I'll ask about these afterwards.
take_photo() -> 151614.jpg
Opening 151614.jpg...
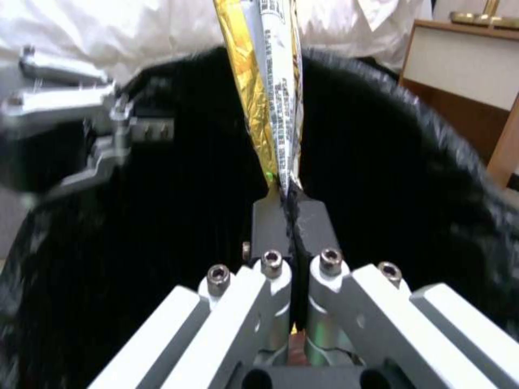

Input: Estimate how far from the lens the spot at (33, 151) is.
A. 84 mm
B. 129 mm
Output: B.
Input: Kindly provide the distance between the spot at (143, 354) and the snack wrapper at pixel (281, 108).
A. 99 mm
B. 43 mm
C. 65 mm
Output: A.
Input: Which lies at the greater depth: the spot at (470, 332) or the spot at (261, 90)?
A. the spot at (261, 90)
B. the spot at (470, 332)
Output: A.
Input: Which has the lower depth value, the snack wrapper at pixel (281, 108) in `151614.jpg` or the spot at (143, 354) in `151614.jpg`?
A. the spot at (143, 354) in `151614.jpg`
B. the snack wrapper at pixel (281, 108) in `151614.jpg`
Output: A.
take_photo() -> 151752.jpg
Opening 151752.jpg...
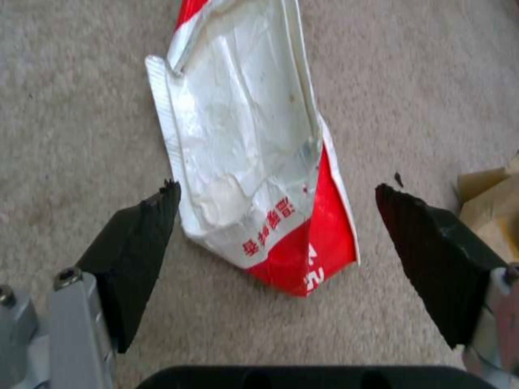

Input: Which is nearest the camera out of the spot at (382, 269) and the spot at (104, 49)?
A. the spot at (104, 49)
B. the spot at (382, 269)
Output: A.
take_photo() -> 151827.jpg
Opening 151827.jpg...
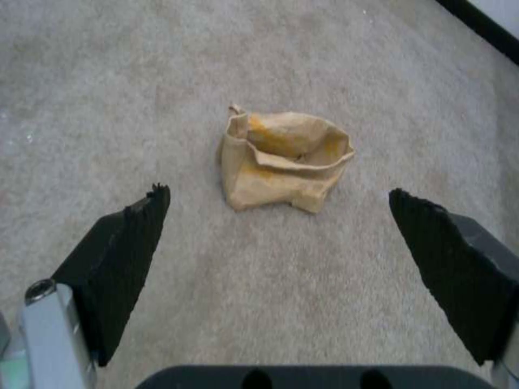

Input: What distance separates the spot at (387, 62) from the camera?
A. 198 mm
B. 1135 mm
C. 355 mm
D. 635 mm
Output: D.
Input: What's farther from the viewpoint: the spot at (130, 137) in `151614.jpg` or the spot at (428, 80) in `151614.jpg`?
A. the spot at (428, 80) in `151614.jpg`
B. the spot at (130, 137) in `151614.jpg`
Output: A.
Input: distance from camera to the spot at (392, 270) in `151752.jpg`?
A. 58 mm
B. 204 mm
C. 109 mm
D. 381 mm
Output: B.
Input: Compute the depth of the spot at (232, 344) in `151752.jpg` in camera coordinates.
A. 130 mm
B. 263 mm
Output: A.
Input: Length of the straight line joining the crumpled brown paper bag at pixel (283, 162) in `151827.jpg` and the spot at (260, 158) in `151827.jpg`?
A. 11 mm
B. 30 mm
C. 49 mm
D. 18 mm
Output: B.
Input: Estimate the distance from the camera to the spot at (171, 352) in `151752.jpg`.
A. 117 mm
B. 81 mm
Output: A.
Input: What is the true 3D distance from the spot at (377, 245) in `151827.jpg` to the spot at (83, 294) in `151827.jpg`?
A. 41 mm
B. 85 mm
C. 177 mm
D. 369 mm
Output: D.
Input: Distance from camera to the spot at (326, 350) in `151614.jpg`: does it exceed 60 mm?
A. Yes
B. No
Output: A.
